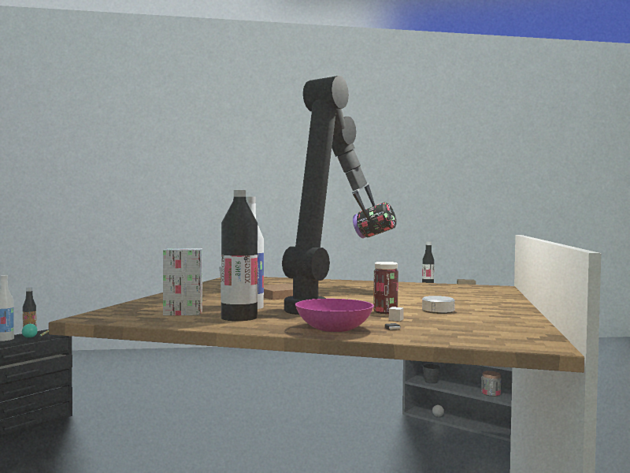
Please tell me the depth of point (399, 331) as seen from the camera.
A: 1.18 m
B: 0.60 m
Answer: A: 1.18 m
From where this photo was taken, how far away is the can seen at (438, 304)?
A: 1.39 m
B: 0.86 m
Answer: A: 1.39 m
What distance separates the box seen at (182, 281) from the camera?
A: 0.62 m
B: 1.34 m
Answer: B: 1.34 m
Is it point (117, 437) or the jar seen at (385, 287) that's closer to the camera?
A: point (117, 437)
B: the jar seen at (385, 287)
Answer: B: the jar seen at (385, 287)
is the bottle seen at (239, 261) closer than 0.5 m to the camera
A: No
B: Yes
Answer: A: No
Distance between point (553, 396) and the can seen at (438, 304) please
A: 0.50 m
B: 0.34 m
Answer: B: 0.34 m
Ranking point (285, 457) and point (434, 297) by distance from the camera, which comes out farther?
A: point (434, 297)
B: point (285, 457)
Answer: B: point (285, 457)
